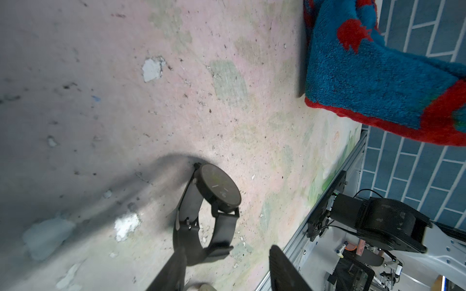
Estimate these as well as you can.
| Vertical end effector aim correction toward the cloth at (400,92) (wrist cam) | Up. |
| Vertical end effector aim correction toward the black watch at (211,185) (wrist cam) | Up. |
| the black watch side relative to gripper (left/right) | Left. |
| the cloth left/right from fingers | Right by 150mm. |
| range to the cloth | 142mm. |
